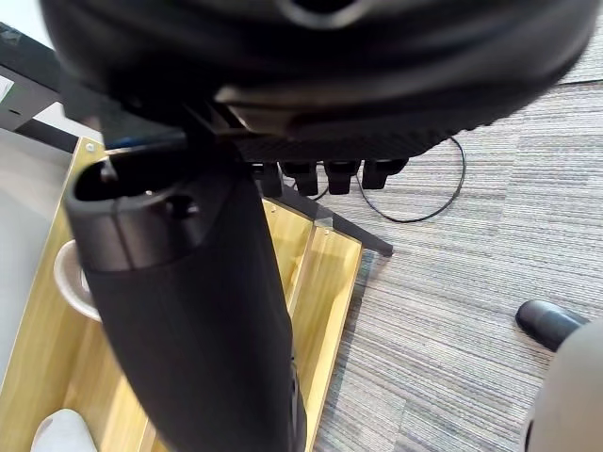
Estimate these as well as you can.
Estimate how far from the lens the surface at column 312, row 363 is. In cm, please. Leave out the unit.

55.9

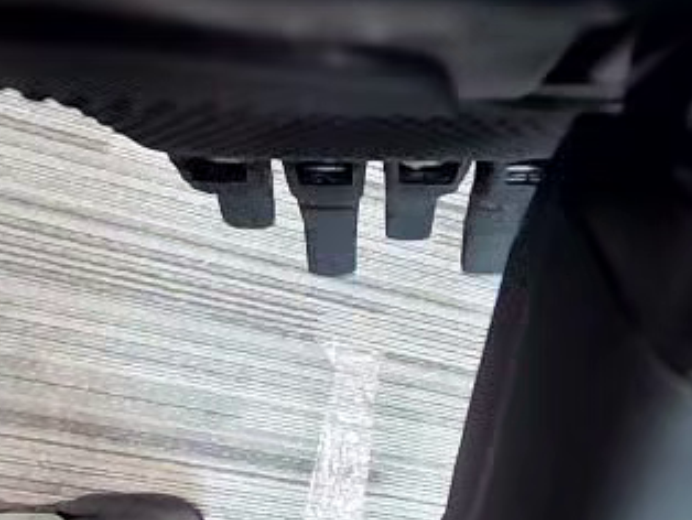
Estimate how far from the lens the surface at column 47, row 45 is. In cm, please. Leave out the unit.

5.7

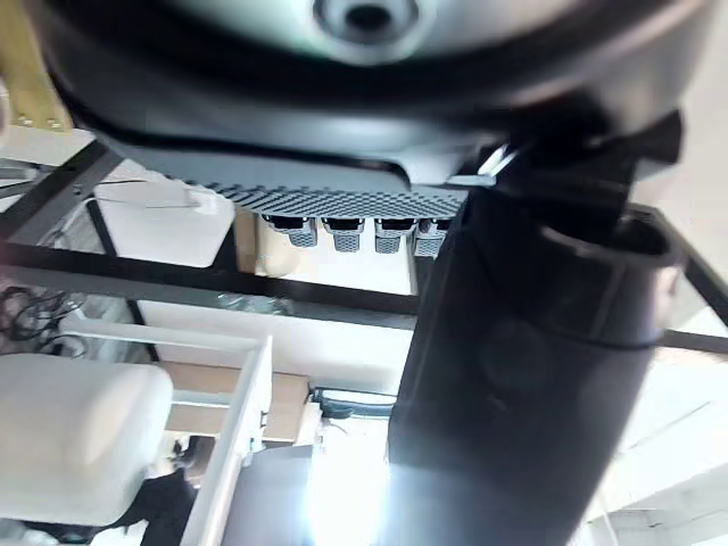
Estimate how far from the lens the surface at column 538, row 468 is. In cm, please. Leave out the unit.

5.5

